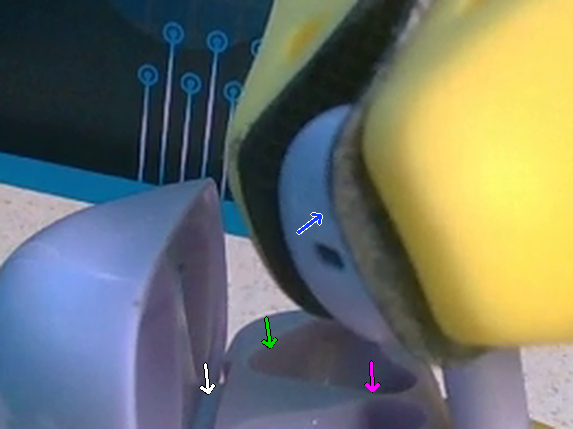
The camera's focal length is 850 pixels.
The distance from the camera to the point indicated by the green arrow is 3.3 inches.
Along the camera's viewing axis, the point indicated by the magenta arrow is 3.2 inches out.
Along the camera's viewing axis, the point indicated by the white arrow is 3.0 inches out.
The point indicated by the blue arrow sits 2.1 inches from the camera.
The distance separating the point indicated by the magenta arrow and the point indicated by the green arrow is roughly 0.4 inches.
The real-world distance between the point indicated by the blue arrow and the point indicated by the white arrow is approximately 1.1 inches.
